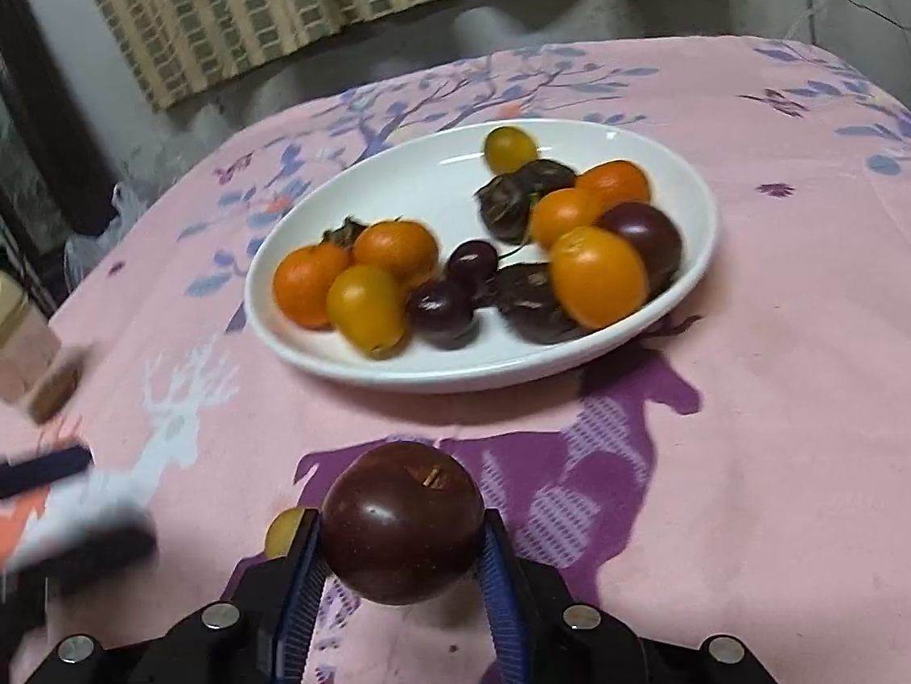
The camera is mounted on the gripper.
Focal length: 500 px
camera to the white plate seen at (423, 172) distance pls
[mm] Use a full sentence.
The range from the camera to the white plate seen at (423, 172) is 332 mm.
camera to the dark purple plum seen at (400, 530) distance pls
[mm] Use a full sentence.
The range from the camera to the dark purple plum seen at (400, 530) is 106 mm.
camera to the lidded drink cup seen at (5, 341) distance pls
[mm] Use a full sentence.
The range from the camera to the lidded drink cup seen at (5, 341) is 286 mm.
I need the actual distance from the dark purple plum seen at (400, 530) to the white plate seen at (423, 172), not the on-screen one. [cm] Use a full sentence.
Measured point to point, the dark purple plum seen at (400, 530) and the white plate seen at (423, 172) are 30 cm apart.
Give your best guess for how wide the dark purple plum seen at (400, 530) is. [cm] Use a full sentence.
The dark purple plum seen at (400, 530) has a width of 4 cm.
